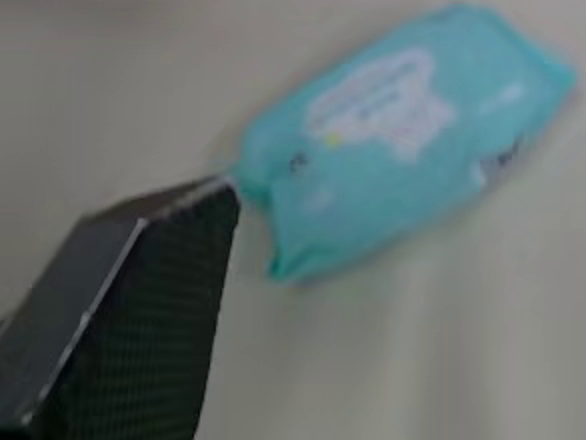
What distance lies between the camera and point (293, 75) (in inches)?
9.42

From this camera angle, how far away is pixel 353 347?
193 millimetres

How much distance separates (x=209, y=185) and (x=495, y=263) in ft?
0.39

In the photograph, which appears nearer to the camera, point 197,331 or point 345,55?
point 197,331

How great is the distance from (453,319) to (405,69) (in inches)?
2.68

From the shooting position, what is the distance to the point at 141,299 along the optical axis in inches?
2.85

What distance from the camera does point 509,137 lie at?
0.22 metres

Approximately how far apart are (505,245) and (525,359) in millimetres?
33

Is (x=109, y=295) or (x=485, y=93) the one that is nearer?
(x=109, y=295)

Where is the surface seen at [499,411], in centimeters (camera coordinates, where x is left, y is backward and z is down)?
(-4.8, -18.1, 4.5)

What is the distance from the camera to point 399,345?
0.19 meters

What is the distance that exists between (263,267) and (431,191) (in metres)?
0.05

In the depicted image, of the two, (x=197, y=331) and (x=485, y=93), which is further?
(x=485, y=93)

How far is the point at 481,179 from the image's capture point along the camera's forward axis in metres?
0.21

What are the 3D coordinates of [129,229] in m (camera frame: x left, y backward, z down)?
(0.015, -0.075, 0.001)

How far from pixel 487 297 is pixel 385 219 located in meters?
0.03

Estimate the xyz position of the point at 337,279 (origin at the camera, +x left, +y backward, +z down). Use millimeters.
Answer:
(-12, -203, 15)

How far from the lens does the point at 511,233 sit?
20.6cm

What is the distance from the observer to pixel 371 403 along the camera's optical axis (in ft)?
0.60

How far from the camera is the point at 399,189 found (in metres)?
0.20

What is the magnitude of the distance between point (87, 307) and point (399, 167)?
0.14m
